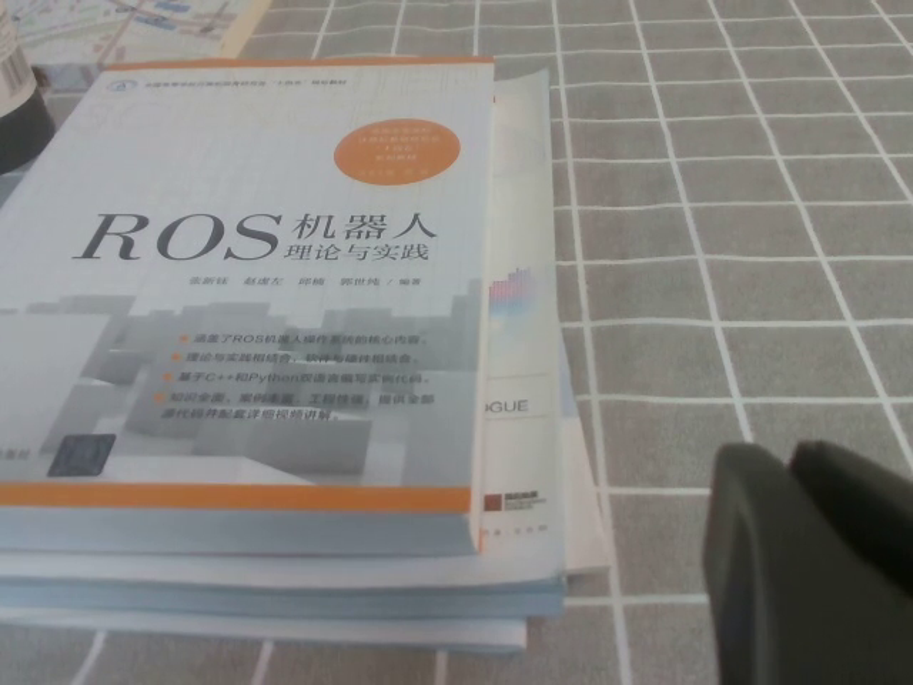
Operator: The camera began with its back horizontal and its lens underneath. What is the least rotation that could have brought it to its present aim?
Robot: 47 degrees
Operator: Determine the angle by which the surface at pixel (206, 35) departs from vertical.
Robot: 88 degrees
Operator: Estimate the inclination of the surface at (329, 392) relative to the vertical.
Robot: 89 degrees
